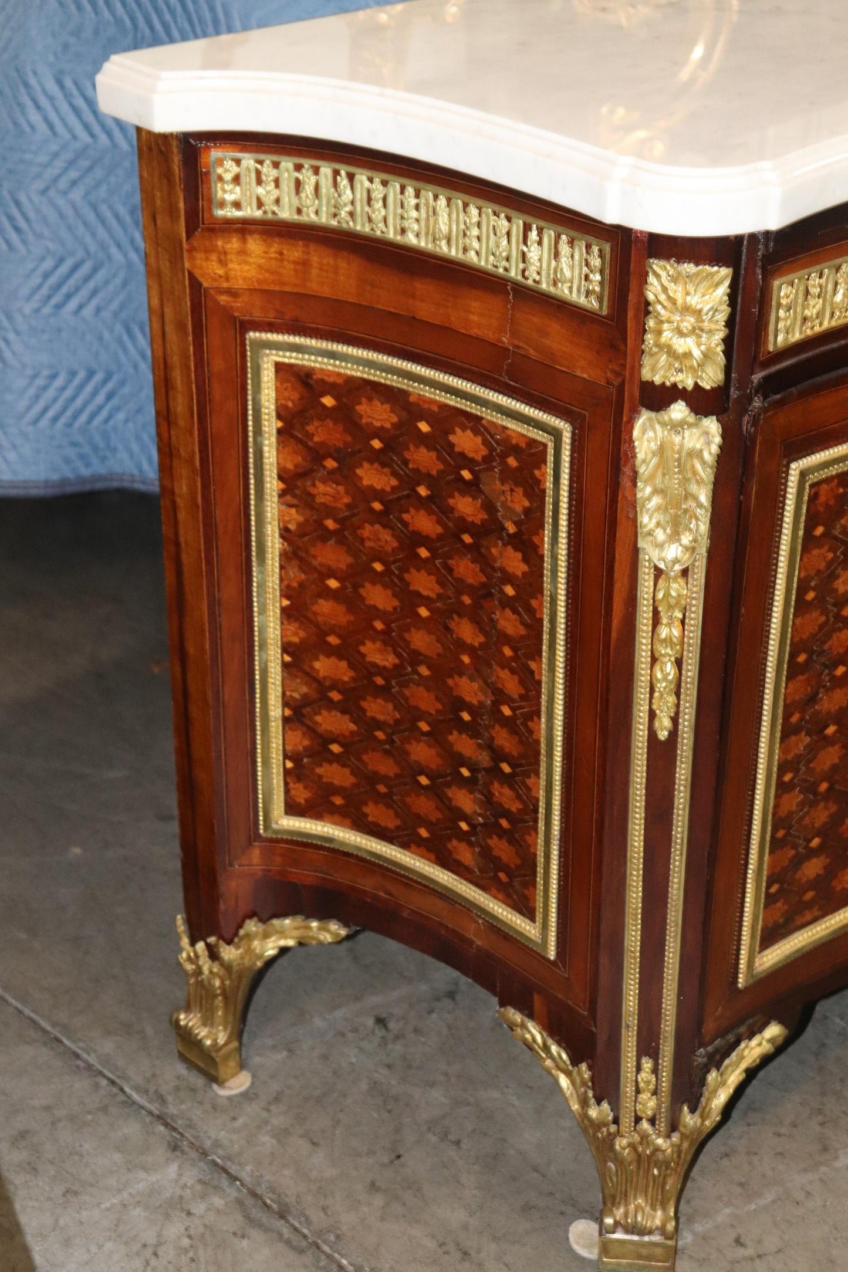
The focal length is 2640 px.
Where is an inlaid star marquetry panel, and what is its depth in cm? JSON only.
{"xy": [417, 627], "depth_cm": 227.2}
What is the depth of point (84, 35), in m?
3.15
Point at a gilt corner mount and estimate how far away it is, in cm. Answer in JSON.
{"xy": [685, 323], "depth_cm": 195.1}
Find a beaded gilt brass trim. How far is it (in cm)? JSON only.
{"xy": [676, 595], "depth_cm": 205.5}
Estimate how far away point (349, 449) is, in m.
2.24
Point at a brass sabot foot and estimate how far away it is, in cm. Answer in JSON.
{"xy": [233, 986], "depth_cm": 250.9}
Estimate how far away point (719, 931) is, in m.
2.24
